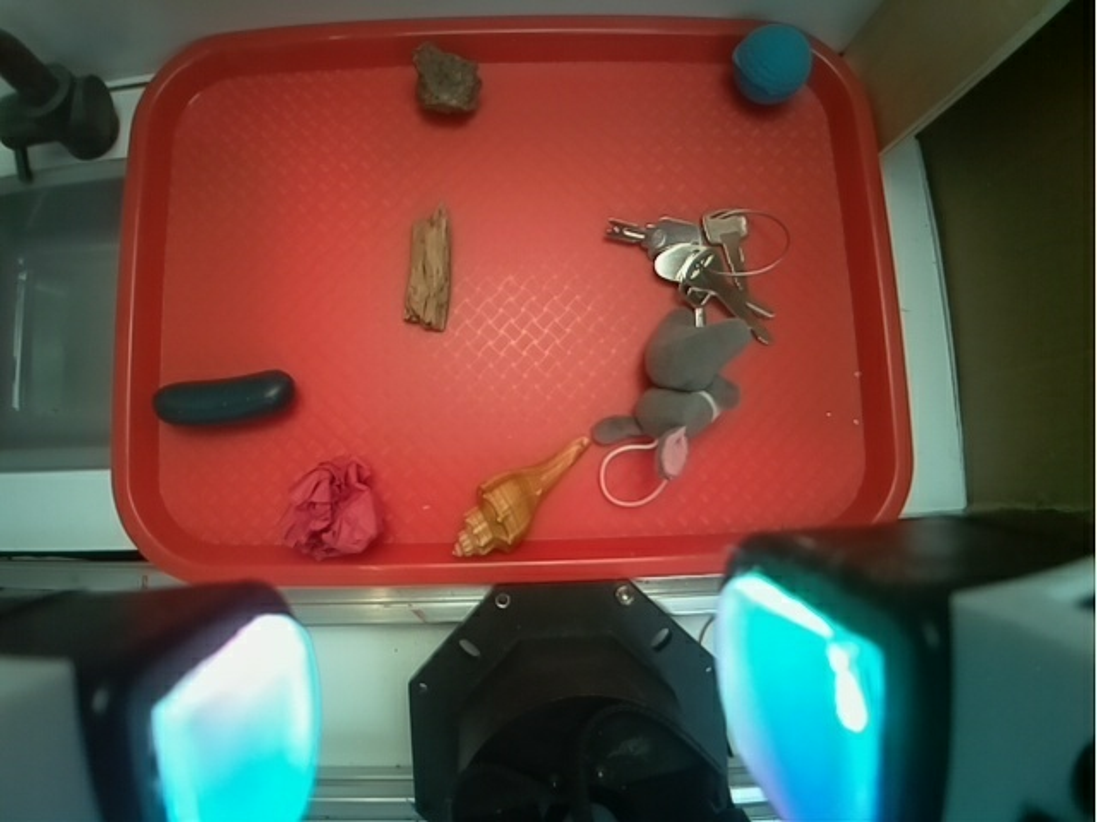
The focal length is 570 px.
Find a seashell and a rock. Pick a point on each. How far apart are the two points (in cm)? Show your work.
Seashell: at (513, 500), depth ≈ 27.2 cm
Rock: at (448, 77), depth ≈ 29.6 cm
Gap in the image plane ≈ 22.5 cm
Depth gap = 29.6 − 27.2 = 2.4 cm
Straight-line distance = √(gap in the image plane² + depth gap²) = √(22.5² + 2.4²) = 22.6 cm
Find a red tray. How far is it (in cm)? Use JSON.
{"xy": [155, 259], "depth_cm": 29.6}
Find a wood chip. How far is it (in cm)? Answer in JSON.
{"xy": [431, 269], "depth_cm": 28.9}
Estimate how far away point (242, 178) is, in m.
0.31
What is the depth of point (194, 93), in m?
0.31
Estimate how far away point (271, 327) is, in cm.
29.9
